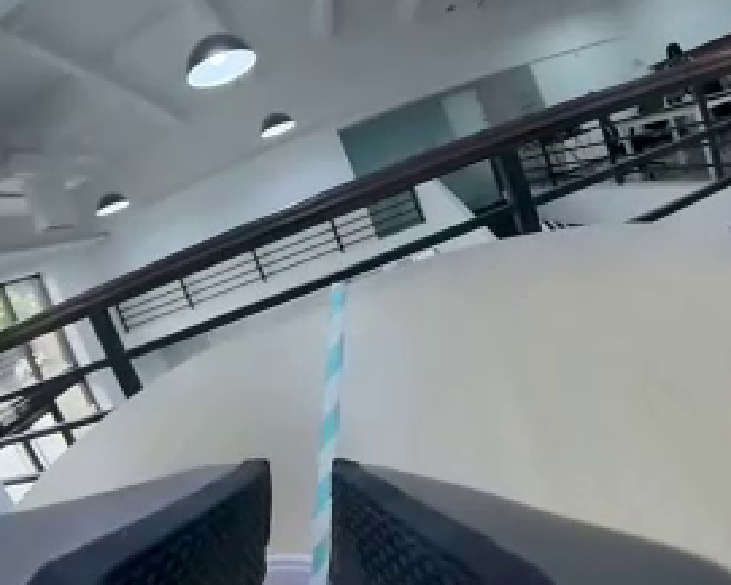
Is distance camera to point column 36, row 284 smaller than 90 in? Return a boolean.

false

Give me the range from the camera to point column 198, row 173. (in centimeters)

565.1 cm

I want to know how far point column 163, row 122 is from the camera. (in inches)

196.5 in

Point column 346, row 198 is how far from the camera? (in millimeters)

1054 mm

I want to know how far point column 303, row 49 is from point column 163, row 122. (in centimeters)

237.3 cm

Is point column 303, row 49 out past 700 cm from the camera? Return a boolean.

false

